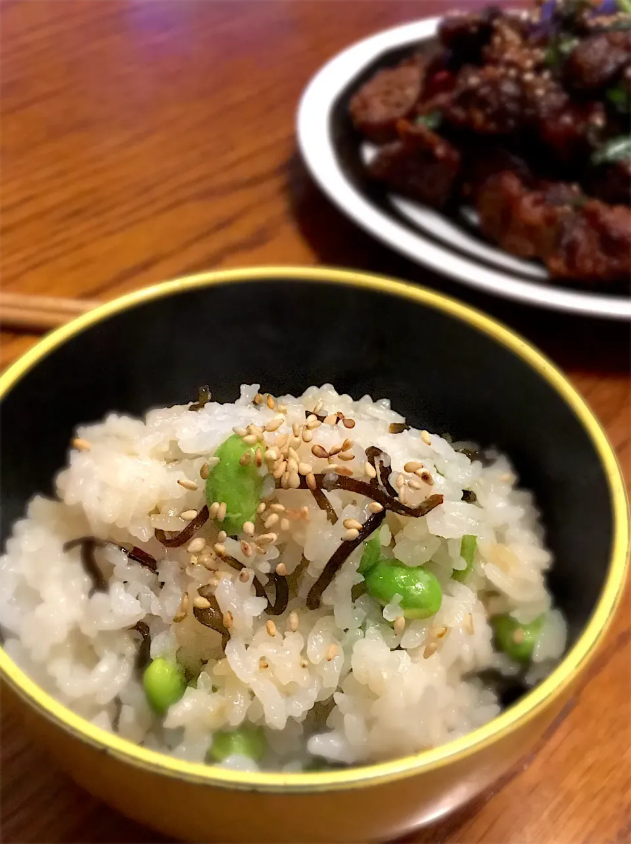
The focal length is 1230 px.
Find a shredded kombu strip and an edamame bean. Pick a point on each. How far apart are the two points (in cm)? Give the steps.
Shredded kombu strip: pixel (342, 558), depth ~ 19.1 cm
Edamame bean: pixel (235, 483), depth ~ 19.4 cm
Difference in the image plane ~ 2.0 cm
Depth difference = 19.4 - 19.1 = 0.3 cm
Distance = sqrt(difference in the image plane**2 + depth difference**2) = sqrt(2.0**2 + 0.3**2) = 2.0 cm
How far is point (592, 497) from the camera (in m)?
0.197
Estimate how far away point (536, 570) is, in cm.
20.3
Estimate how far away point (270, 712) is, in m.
0.184
